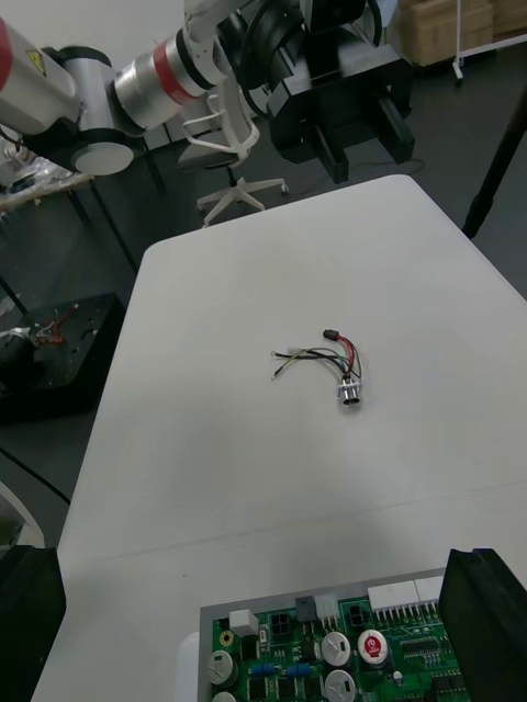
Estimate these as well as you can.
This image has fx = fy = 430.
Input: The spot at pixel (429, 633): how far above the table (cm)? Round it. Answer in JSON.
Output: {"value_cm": 15}
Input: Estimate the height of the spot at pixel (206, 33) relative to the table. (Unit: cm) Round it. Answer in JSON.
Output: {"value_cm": 45}
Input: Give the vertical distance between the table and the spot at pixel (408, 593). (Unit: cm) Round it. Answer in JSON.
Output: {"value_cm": 16}
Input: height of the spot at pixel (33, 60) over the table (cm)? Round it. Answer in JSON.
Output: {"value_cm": 47}
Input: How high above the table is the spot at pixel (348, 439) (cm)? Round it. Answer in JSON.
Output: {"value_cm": 0}
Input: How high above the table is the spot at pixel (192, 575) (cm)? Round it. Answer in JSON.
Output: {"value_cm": 0}
